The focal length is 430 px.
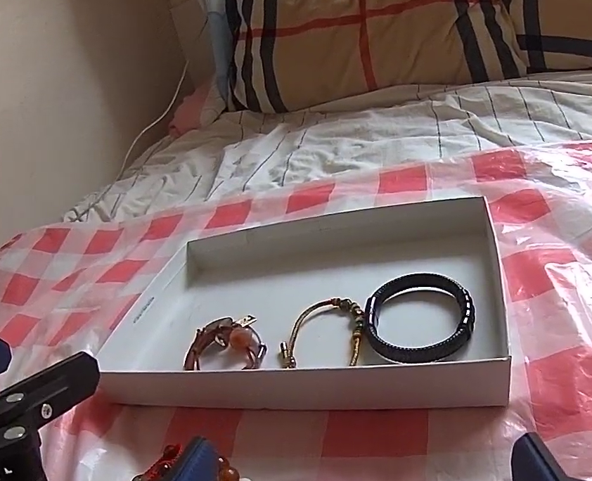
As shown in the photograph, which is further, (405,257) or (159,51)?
(159,51)

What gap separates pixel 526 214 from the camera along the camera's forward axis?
1.130ft

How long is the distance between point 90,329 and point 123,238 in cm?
27.6

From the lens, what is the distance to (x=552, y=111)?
56.9 centimetres

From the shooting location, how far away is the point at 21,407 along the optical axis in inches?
4.49

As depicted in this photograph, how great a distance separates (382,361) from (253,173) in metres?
0.486

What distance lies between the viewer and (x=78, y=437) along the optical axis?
0.266m

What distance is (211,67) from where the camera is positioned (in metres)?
1.073

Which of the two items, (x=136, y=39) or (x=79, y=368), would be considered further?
(x=136, y=39)

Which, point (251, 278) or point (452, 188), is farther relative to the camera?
point (452, 188)

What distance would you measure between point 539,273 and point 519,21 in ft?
2.350

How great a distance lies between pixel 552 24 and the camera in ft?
2.229

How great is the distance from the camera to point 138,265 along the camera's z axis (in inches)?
20.40

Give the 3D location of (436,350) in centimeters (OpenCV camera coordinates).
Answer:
(8.0, 6.2, 23.2)

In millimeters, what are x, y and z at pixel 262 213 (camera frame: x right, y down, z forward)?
(-42, -34, 542)

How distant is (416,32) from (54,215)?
0.830 meters

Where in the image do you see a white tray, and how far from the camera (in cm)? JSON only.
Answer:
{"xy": [306, 389], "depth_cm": 22.5}

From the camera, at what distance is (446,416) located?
201 millimetres
